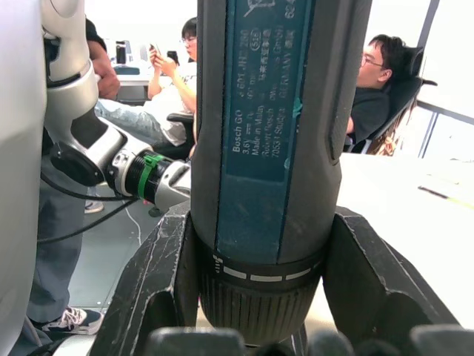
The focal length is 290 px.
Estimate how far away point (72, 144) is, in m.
0.299
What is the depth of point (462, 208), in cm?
49.6
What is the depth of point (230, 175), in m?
0.065
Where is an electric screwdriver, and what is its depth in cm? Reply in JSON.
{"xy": [278, 90], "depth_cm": 5.9}
